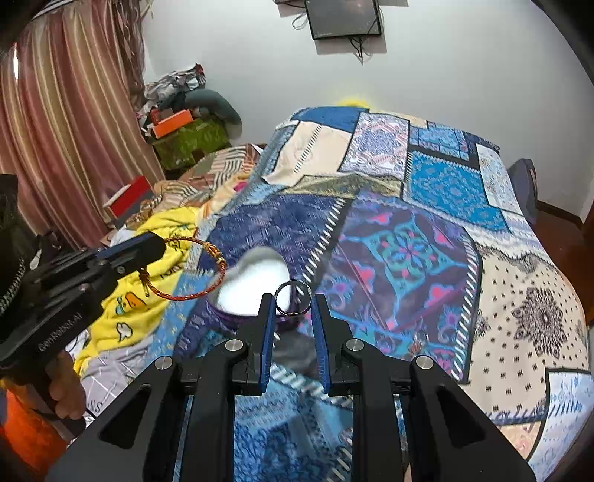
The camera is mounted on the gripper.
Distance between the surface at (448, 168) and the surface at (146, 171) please 189.0 cm
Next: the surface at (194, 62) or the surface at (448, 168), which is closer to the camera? the surface at (448, 168)
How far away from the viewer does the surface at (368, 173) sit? 50.7 cm
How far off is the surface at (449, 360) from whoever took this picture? 17.1 cm
